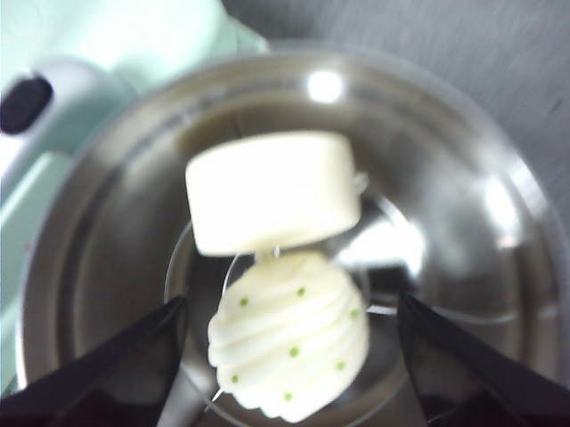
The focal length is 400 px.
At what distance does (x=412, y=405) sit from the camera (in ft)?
0.49

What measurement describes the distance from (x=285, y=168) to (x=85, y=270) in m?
0.07

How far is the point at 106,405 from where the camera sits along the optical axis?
0.259 ft

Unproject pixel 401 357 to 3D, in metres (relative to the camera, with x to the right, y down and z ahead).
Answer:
(0.043, 0.058, 0.160)

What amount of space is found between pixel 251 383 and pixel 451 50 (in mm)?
236

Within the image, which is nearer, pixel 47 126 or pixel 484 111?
pixel 47 126

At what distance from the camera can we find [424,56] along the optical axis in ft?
0.85

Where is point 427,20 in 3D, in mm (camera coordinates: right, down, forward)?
(88, -125, 262)

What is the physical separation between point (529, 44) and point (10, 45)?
0.951ft

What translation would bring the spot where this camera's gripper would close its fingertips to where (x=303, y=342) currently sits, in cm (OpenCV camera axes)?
(0.2, 1.1, 0.2)

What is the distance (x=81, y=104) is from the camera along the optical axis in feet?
0.48

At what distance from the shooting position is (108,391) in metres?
0.08

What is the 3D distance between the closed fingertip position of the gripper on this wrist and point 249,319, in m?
0.01

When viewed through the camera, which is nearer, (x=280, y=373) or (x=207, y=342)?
(x=280, y=373)

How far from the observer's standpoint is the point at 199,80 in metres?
0.12

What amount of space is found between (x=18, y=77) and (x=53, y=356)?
94mm

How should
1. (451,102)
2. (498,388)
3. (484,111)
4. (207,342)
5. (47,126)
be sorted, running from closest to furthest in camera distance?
1. (498,388)
2. (451,102)
3. (47,126)
4. (207,342)
5. (484,111)

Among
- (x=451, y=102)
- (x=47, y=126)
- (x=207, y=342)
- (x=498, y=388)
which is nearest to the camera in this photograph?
(x=498, y=388)

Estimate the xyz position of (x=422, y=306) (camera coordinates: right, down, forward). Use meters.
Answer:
(0.036, 0.026, 0.111)

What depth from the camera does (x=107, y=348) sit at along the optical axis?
8.9 centimetres

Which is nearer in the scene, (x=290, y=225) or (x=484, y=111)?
(x=290, y=225)

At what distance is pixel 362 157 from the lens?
0.14 m

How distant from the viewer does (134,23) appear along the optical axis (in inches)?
6.93

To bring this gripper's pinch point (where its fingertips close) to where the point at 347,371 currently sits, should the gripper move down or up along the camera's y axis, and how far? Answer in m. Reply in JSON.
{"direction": "down", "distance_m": 0.023}

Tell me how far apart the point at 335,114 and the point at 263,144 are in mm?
25

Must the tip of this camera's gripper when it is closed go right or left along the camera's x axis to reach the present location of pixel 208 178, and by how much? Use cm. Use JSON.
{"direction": "left", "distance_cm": 2.8}

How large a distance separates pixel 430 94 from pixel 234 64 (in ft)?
0.18
